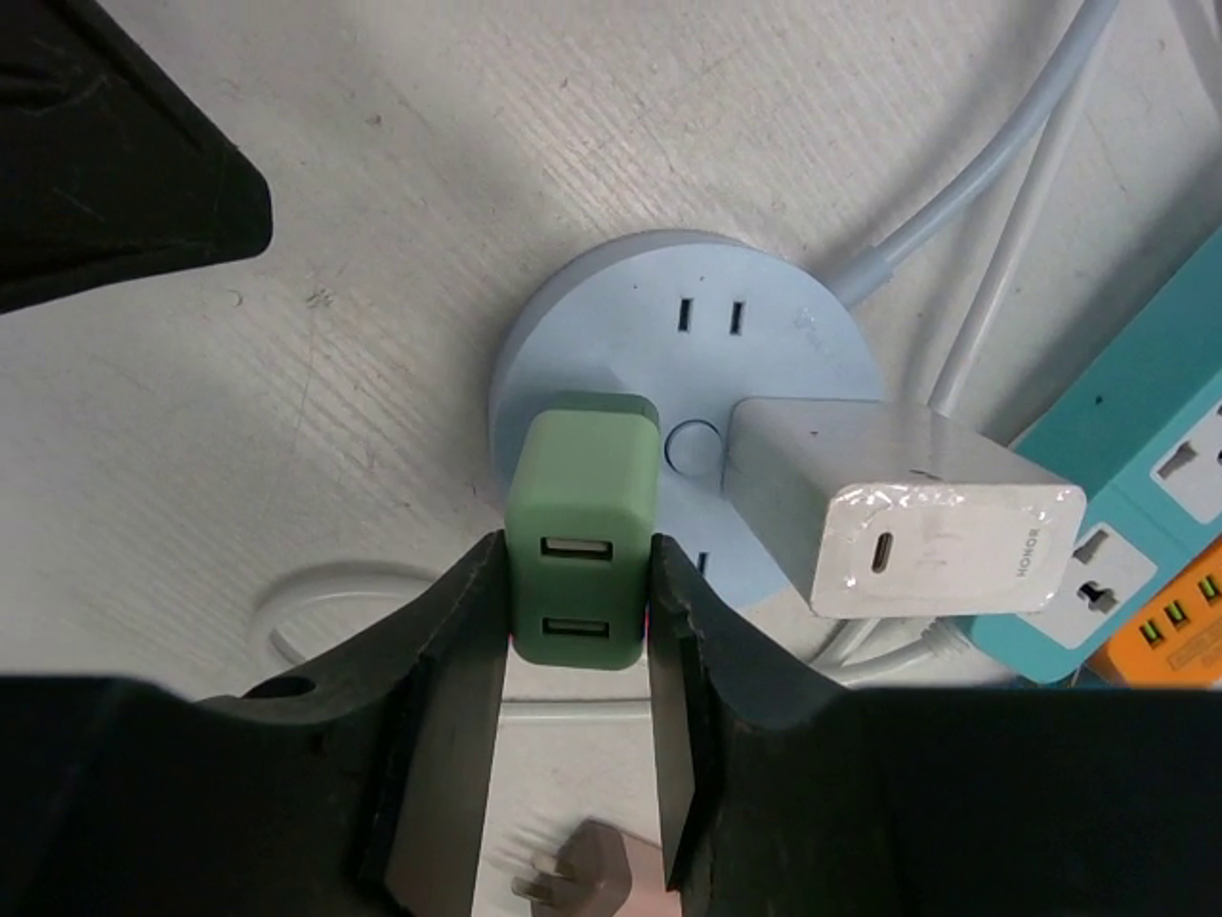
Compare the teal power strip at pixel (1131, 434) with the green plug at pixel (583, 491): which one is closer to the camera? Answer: green plug
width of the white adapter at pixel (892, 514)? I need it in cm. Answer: 7.0
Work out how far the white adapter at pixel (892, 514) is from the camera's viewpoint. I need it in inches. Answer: 5.4
